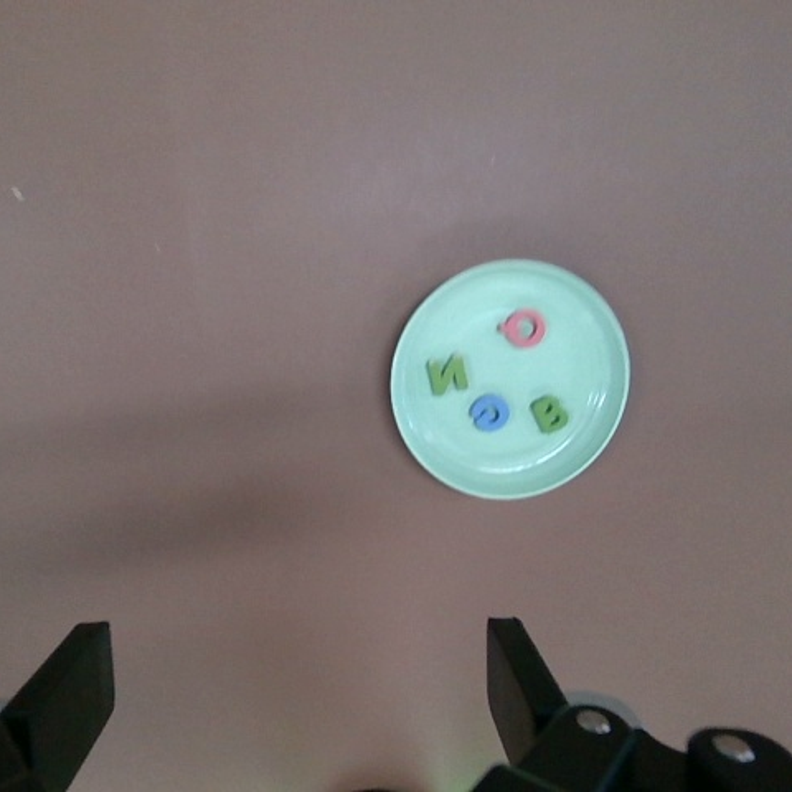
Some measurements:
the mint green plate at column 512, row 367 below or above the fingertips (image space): above
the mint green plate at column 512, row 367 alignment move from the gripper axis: right: 6.3 inches / up: 1.7 inches
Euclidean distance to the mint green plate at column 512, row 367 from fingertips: 16.5 inches
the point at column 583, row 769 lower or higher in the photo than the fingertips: lower
